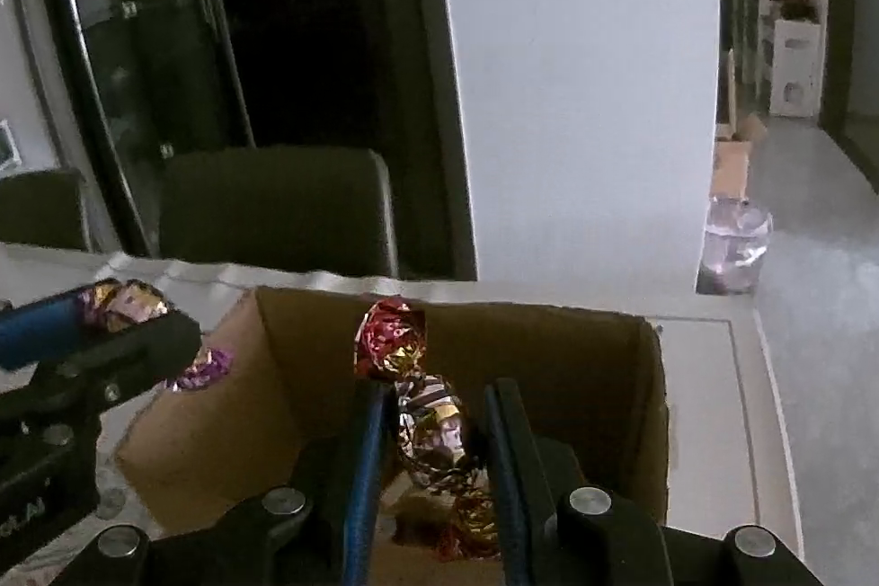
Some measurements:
Suppose a half-photo thumbnail must include the part of the cardboard box at (199, 452). Which half, right or left, should it show?
Options: left | right
left
Swinging the camera right or left: which one points it more at the cardboard box at (199, 452)?
Options: left | right
left
